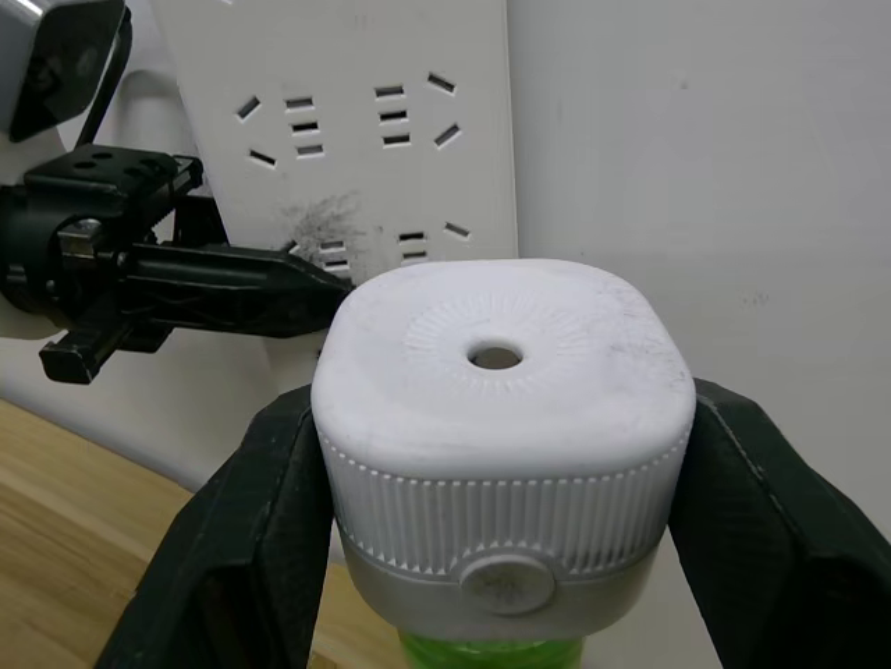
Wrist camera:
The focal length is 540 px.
Query: To grasp the mosquito repellent heater near (501, 406), what opening width is needed? Tell me briefly.
Result: Around 1.9 inches, I'd say.
Query: Tell me how far into the scene the mosquito repellent heater near (501, 406) sits, measured from the camera. Tell me briefly.
Result: It's roughly 2.8 inches from the lens.
